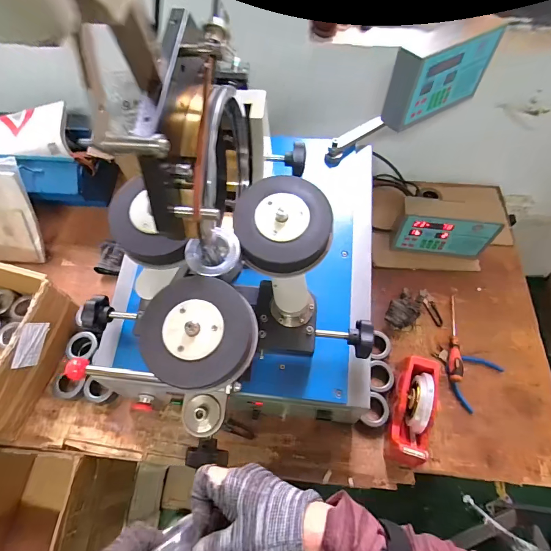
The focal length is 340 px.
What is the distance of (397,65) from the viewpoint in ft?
2.081

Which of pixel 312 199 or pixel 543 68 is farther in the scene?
pixel 543 68

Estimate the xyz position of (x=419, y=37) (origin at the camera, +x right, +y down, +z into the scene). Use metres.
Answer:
(0.292, -0.483, 0.699)

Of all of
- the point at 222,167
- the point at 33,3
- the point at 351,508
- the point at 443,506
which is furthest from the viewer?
the point at 443,506

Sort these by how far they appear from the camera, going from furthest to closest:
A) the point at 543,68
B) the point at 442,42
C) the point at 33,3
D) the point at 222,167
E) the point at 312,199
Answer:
the point at 543,68 > the point at 442,42 > the point at 222,167 > the point at 312,199 > the point at 33,3

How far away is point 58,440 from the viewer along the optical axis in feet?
2.412

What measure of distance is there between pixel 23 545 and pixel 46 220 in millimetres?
859

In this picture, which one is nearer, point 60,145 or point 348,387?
point 348,387

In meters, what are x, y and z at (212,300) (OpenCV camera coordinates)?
(-0.076, 0.031, 0.418)

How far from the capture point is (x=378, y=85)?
0.807 m

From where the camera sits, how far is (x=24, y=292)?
86.8cm

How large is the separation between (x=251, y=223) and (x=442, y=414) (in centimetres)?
61.4

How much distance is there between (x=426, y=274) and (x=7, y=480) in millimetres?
1217

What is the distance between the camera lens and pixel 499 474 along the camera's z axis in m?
0.682

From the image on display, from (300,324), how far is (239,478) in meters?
0.276

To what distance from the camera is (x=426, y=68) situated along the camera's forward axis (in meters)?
0.609

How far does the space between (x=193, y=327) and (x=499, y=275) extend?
0.822m

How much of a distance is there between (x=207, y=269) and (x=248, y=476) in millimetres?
234

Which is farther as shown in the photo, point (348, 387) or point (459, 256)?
point (459, 256)

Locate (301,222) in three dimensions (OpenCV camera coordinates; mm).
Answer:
(34, -70, 453)

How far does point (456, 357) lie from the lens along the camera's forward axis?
75.9cm

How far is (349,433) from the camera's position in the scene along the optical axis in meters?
0.720

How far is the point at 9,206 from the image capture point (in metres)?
0.865
